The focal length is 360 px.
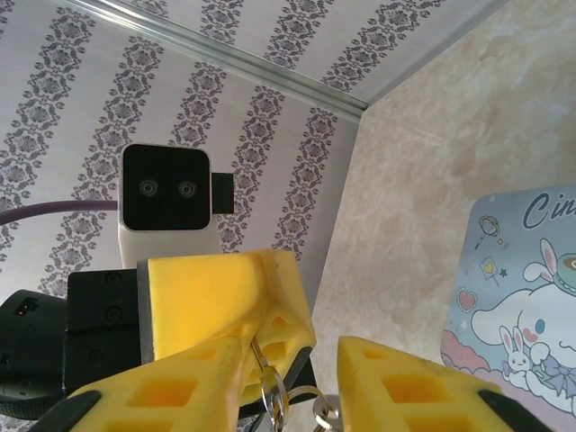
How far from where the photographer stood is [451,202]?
16.13 inches

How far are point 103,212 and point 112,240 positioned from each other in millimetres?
57

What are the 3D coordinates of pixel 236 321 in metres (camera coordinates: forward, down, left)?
(0.091, 0.026, 0.013)

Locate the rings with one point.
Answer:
[273, 396]

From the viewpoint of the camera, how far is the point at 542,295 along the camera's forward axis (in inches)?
7.77

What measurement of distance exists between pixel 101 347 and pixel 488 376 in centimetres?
21.6

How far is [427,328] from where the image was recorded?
387 millimetres

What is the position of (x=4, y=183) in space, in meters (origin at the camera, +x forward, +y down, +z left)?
(0.635, -0.067, 0.516)

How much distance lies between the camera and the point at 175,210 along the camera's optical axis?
17.5 cm

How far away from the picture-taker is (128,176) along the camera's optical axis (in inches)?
6.50

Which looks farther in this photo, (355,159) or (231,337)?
(355,159)

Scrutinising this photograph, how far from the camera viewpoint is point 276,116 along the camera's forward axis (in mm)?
783

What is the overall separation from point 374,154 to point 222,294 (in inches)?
23.58

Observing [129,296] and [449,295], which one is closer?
[129,296]

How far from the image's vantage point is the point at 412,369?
2.82 inches

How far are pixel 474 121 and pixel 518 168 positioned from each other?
0.103 metres

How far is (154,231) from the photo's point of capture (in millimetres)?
171

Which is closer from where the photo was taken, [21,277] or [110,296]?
[110,296]
